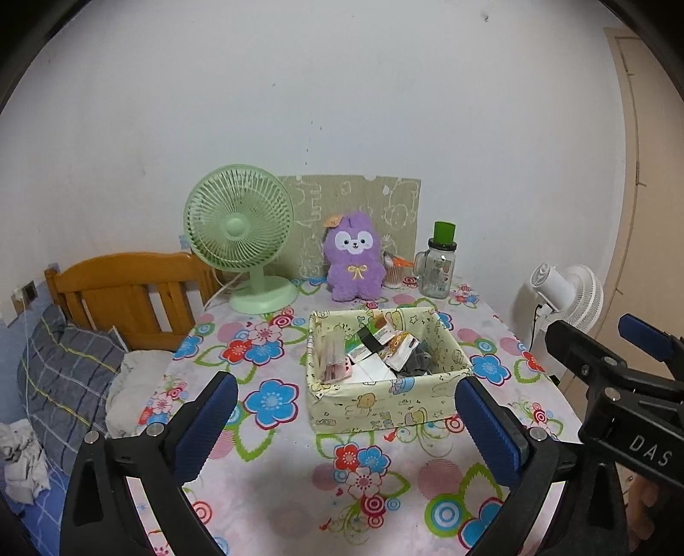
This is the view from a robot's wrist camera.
If one person said the green desk fan at (238, 219) is left of the purple plush at (352, 244) and another said the purple plush at (352, 244) is left of the green desk fan at (238, 219), which claim would be wrong, the second claim or the first claim?
The second claim.

If the green desk fan at (238, 219) and the purple plush at (352, 244) were both pushed leftward across the camera's view, which of the purple plush at (352, 244) or the green desk fan at (238, 219) would be in the lead?
The green desk fan.

